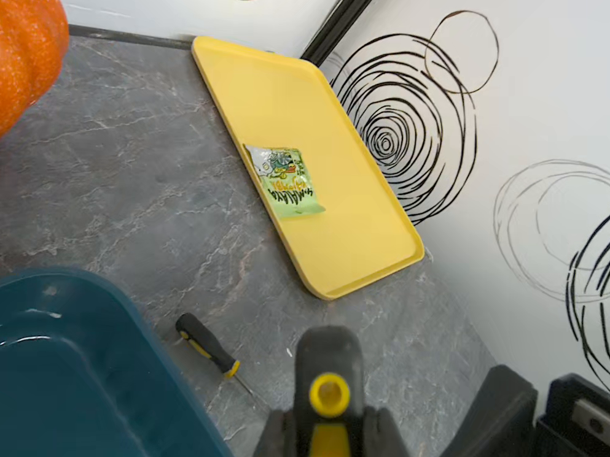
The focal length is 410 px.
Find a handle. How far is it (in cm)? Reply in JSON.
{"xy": [190, 329], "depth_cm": 33.1}
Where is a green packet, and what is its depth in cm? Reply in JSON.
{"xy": [280, 167], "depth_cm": 52.6}
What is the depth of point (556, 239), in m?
0.614
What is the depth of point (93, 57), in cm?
44.1
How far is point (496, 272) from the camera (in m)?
0.672
